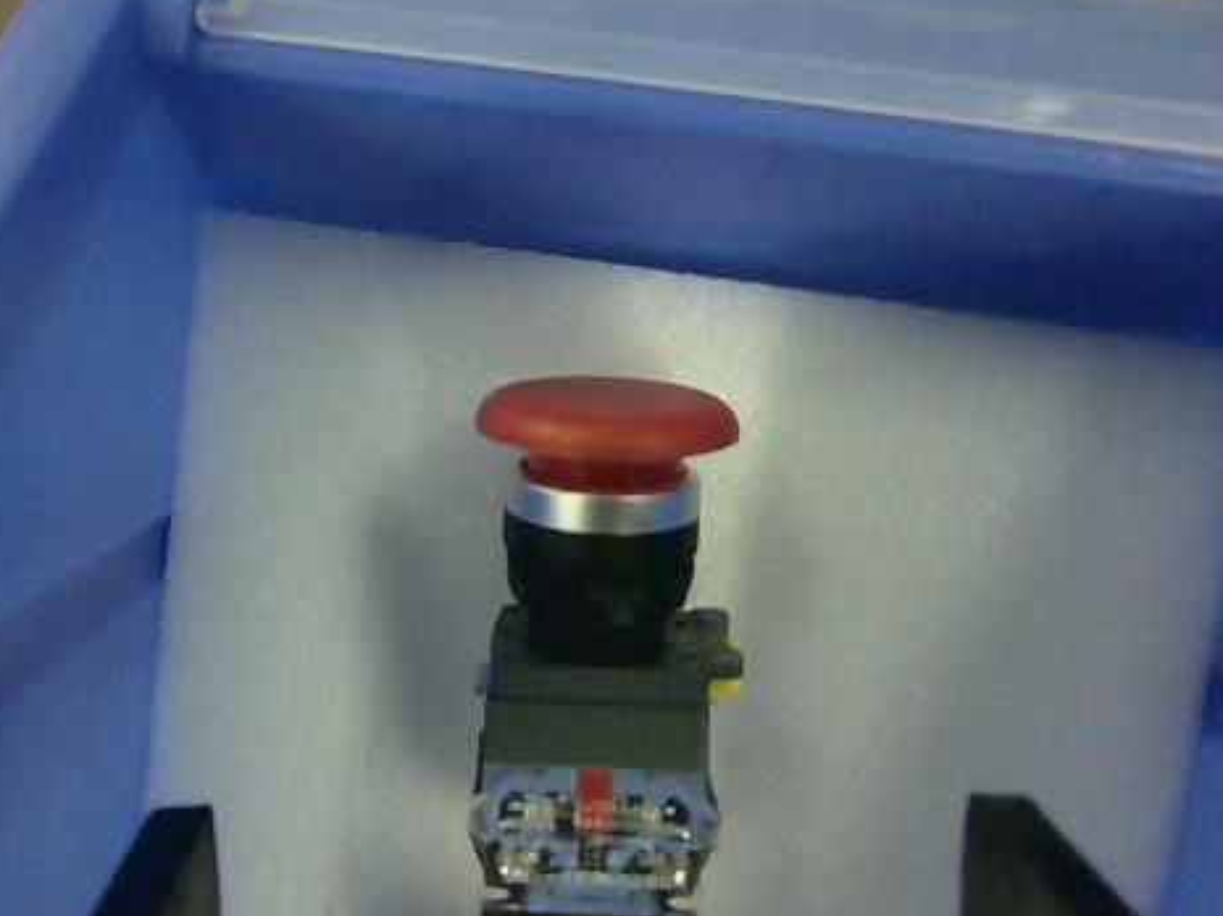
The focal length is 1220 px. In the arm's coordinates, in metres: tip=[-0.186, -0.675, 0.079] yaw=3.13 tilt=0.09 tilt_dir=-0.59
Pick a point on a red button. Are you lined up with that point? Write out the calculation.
Red button: pixel (606, 435)
Spot straight below the gripper: (584, 788)
Gap right in the picture ≈ 0.003 m
Gap up in the picture ≈ 0.052 m
Picture right, in the arm's axes = (cos(yaw), sin(yaw)) = (cos(3.13), sin(3.13)) = (-1.000, 0.012)
Picture up, in the arm's axes = (-sin(yaw), cos(yaw)) = (-0.012, -1.000)
Move = gap right × picture right + gap up × picture up = 0.003 × (-1.000, 0.012) + 0.052 × (-0.012, -1.000) = (-0.004, -0.052) m
Goal = tip + move = (-0.186, -0.675) + (-0.004, -0.052) = (-0.190, -0.727) m
Length of the move = √((-0.004)² + (-0.052)²) = 0.052 m
Lined up (within 0.02 m)? 0.052 ≥ 0.02, so no
